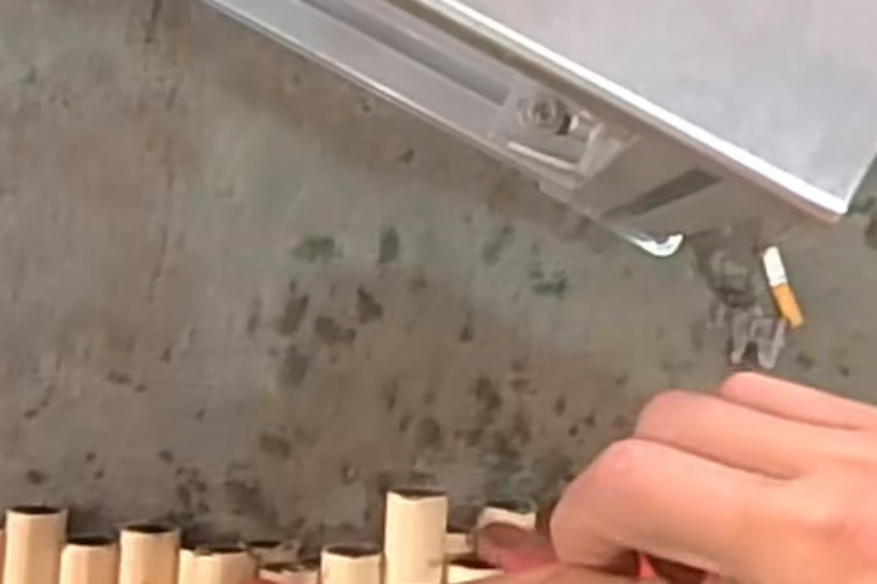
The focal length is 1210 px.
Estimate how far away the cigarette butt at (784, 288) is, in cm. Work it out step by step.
Opposite edges: (765, 248), (796, 329)
Real size ~ 4.2 cm
Size in the image = sqrt((796 - 765)**2 + (329 - 248)**2) = 87 px
Distance from the camera = focal length * real size / size in the image = 1210 * 4.2 / 87 = 58.4 cm
